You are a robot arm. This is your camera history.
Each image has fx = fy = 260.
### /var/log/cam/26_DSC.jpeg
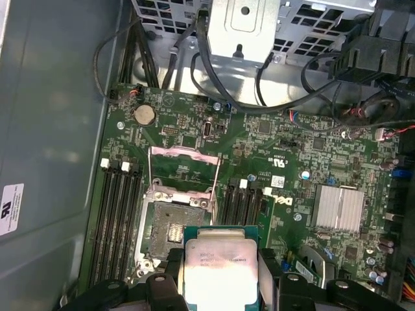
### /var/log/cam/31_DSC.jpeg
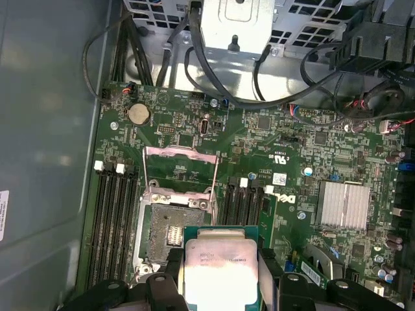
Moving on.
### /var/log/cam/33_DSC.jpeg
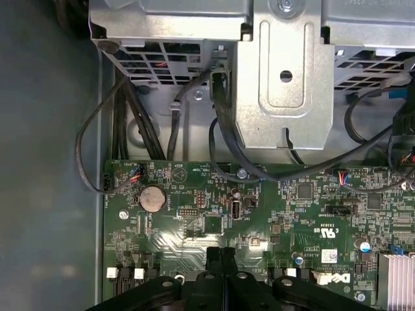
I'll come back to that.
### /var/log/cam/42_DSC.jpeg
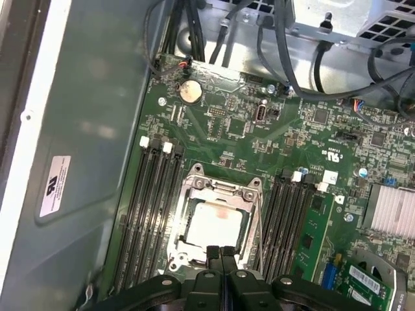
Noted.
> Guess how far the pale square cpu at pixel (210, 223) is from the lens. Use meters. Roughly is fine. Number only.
0.23
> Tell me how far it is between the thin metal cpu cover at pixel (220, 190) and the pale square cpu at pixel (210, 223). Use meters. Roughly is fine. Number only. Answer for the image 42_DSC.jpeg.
0.03
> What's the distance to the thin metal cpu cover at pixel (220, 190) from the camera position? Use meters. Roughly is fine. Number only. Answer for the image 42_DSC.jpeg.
0.23
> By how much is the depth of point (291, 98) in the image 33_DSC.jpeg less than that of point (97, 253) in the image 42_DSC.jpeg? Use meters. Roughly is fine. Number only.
0.10
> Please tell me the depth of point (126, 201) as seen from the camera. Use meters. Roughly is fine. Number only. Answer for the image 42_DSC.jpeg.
0.24
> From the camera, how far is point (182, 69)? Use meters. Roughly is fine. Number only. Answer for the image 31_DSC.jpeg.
0.27
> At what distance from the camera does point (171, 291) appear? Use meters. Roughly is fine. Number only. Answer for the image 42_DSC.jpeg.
0.10
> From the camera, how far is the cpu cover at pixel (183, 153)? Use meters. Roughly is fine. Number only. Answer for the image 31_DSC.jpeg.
0.25
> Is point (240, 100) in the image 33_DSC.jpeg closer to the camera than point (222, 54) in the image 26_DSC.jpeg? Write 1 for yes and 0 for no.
1
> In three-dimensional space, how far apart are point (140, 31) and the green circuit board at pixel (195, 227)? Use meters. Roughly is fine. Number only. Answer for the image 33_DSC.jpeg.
0.15
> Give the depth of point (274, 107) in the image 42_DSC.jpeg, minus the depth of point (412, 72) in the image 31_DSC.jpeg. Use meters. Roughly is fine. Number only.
0.05
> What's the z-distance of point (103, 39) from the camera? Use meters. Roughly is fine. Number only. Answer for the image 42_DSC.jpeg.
0.13
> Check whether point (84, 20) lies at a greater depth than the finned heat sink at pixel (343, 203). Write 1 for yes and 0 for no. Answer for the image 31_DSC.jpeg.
0
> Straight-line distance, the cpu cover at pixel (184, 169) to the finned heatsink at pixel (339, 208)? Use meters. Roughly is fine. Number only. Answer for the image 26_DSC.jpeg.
0.16
